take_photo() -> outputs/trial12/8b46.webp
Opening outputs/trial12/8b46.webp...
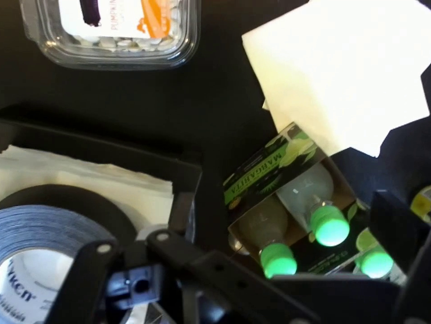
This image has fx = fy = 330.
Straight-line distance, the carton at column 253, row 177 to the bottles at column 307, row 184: 6.5 centimeters.
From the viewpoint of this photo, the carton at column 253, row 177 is 34.4 centimeters away.
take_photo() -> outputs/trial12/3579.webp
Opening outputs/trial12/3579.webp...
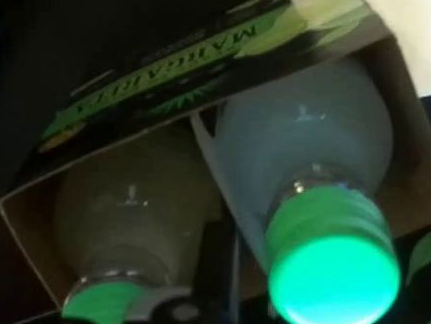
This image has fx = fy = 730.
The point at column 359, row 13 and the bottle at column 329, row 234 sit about 8.1 centimeters from each other.
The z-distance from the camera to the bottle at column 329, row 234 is 14.2 centimeters.
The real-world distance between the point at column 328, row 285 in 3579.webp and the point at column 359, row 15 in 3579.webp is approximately 8.5 centimeters.
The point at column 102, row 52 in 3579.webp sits 29.8 centimeters from the camera.
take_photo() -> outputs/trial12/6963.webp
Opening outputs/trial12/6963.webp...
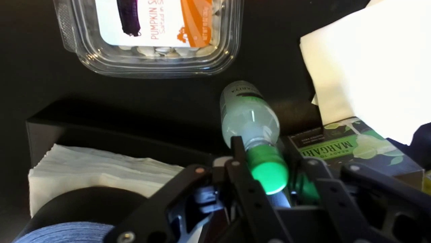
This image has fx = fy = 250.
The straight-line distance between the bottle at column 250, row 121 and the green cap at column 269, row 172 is 5.1 centimeters.
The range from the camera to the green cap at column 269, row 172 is 14.5 centimeters.
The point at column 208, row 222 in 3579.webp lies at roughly 15.6 centimeters from the camera.
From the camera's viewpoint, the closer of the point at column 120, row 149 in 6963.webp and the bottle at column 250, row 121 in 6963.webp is the bottle at column 250, row 121 in 6963.webp.
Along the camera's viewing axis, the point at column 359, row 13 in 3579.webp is 19.9 centimeters out.
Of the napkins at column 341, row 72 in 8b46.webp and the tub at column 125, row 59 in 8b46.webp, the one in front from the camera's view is the tub.
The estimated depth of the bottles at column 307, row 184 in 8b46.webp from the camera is 29.6 centimeters.
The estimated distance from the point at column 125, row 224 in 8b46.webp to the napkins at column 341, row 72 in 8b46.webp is 28.8 centimeters.
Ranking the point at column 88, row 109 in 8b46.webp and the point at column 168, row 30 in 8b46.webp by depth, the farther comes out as the point at column 88, row 109 in 8b46.webp.
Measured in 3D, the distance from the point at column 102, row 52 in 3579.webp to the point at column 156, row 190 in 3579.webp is 12.3 centimeters.
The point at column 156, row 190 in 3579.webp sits 19.0 centimeters from the camera.
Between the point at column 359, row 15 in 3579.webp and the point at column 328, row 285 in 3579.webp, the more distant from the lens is the point at column 359, row 15 in 3579.webp.
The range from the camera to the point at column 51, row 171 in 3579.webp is 19.1 centimeters.
